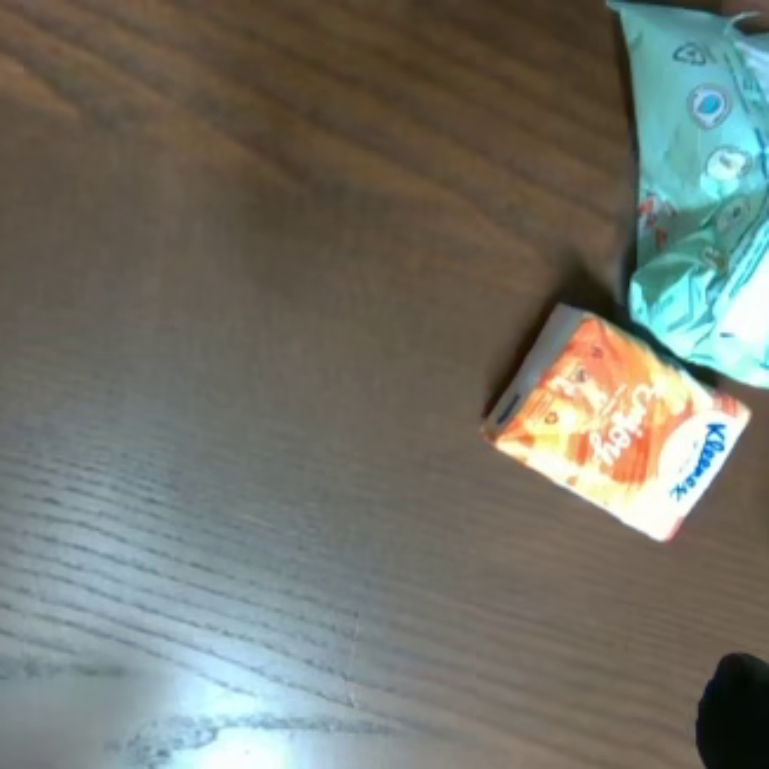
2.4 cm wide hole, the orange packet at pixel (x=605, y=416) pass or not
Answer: No
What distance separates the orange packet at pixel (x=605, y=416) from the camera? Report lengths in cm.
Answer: I'd say 24.7 cm.
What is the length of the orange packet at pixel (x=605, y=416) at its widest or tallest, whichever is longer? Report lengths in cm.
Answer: Roughly 7.3 cm.
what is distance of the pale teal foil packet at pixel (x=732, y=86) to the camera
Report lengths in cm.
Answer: 22.8 cm, roughly.
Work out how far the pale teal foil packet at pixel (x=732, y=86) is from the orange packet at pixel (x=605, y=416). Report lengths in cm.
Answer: Around 10.6 cm, point to point.
